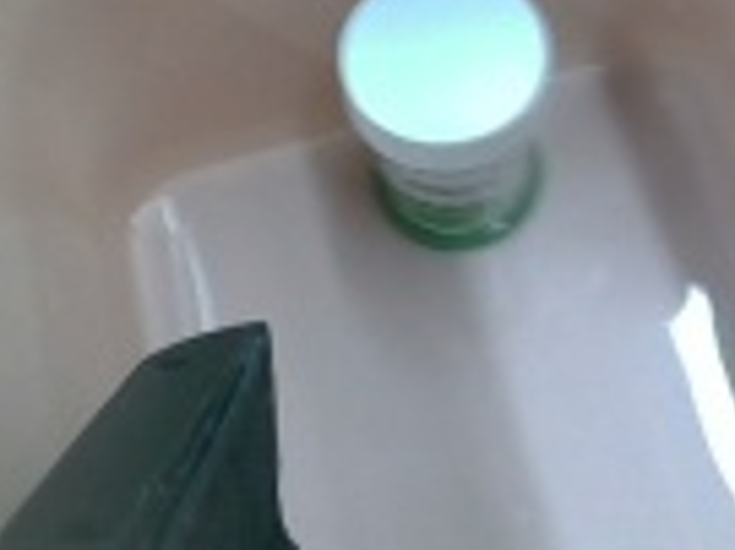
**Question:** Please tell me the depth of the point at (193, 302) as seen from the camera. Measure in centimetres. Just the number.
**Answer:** 28.0

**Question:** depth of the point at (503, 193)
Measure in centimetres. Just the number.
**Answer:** 26.0

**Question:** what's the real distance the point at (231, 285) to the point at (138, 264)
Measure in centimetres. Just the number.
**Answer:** 2.2

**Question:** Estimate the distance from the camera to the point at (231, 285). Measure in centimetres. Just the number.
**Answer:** 28.1

